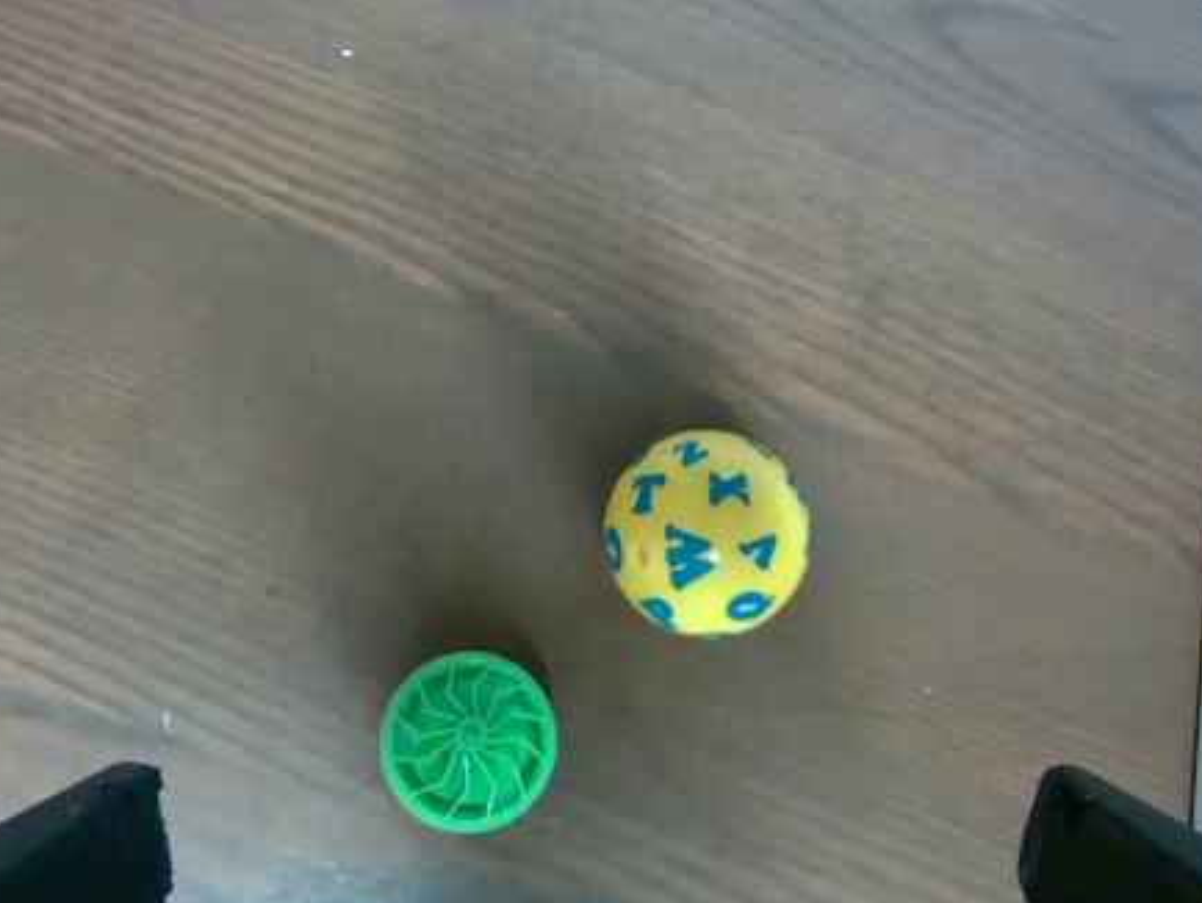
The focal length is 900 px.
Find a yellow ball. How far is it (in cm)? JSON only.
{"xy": [707, 511], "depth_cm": 25.8}
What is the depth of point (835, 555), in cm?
33.1
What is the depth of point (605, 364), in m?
0.343
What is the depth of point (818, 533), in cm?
33.3
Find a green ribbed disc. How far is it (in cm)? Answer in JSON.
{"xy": [469, 732], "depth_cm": 26.3}
